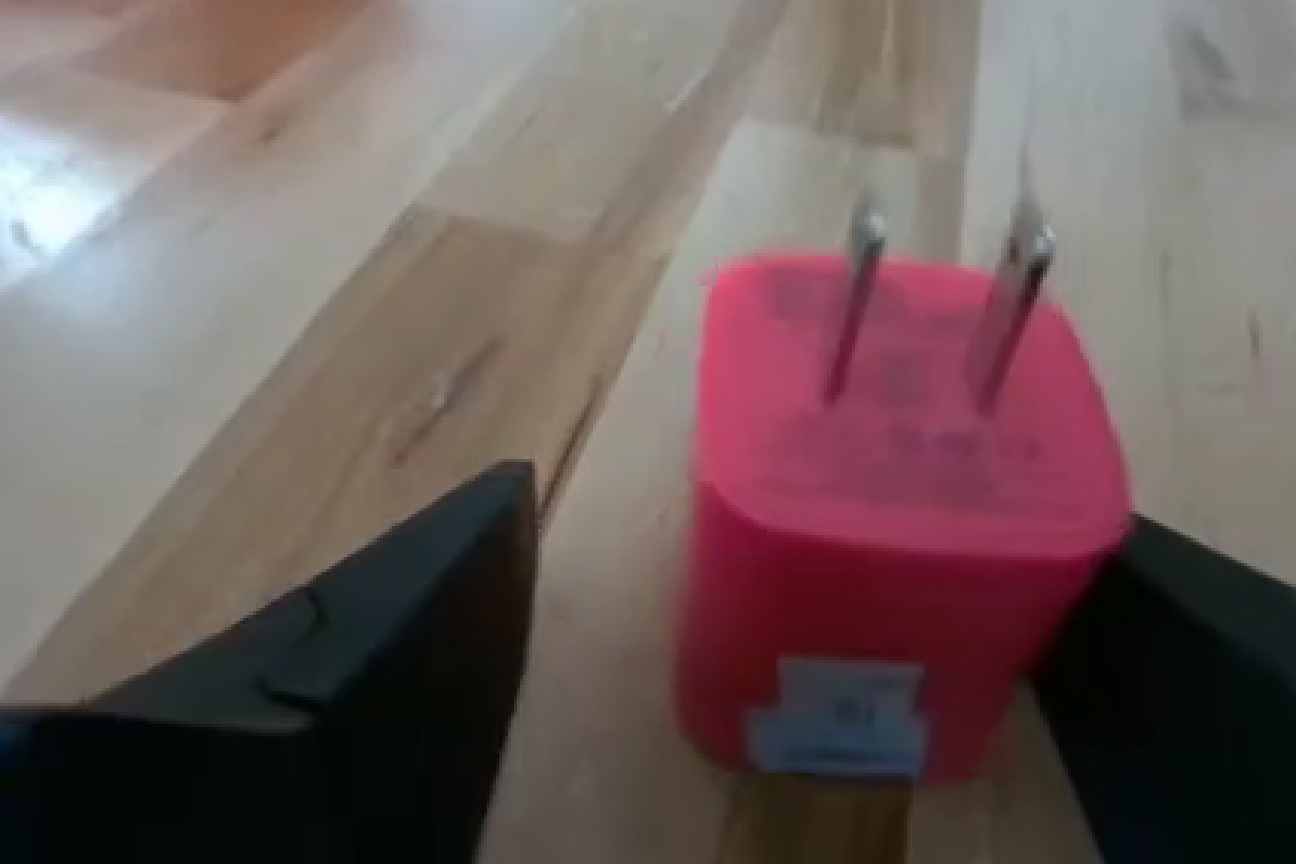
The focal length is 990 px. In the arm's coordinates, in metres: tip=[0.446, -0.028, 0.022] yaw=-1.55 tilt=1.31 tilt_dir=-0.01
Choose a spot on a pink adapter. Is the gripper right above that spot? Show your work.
Pink adapter: pixel (908, 485)
Where the gripper would land: (766, 526)
Offset right in the image ≈ 0.005 m
Offset up in the image ≈ -0.023 m, after correcting for the viewing angle (in raw pixels, the point is above the landing spot)
Image right, in the arm's axes = (cos(yaw), sin(yaw)) = (cos(-1.55), sin(-1.55)) = (0.021, -1.000)
Image up, in the arm's axes = (-sin(yaw), cos(yaw)) = (1.000, 0.021)
Move = offset right * image right + offset up * image up = 0.005 * (0.021, -1.000) + (-0.023) * (1.000, 0.021) = (-0.023, -0.005) m
New position = tip + move = (0.446, -0.028) + (-0.023, -0.005) = (0.423, -0.033) m
Distance to move = sqrt((-0.023)^2 + (-0.005)^2) = 0.024 m
Lined up (within 0.02 m)? 0.024 >= 0.02, so no
